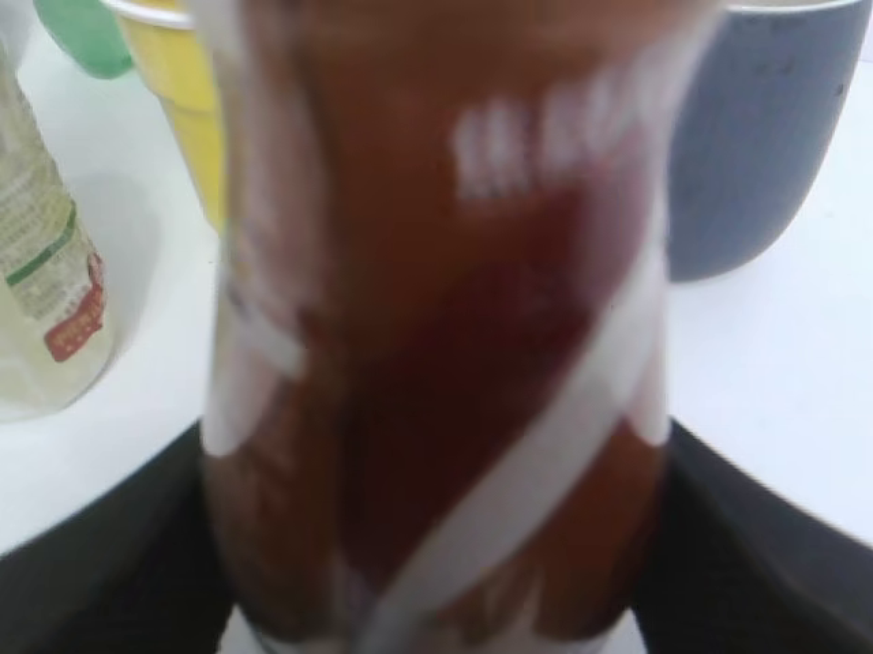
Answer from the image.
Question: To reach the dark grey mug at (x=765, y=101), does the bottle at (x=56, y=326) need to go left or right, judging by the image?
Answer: Right

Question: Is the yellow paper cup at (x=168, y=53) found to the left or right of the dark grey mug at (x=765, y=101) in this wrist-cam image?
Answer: Left

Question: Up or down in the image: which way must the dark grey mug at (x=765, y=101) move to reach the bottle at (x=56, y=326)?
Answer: Down

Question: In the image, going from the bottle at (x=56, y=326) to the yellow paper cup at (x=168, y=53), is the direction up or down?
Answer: Up

